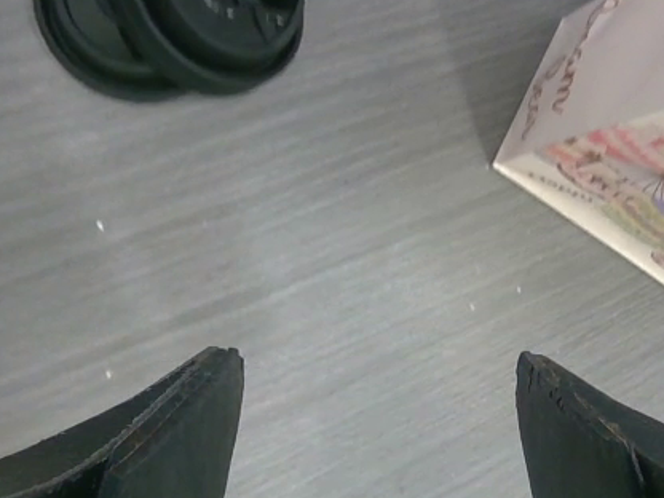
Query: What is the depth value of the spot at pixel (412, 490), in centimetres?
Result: About 36.0 cm
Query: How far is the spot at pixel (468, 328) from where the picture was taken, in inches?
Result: About 14.7 in
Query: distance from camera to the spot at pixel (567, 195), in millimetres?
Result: About 369 mm
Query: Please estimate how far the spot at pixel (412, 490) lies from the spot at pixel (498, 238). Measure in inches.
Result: About 6.3 in
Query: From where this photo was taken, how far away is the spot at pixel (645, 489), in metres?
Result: About 0.073 m
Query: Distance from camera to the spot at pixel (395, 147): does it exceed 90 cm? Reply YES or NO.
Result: NO
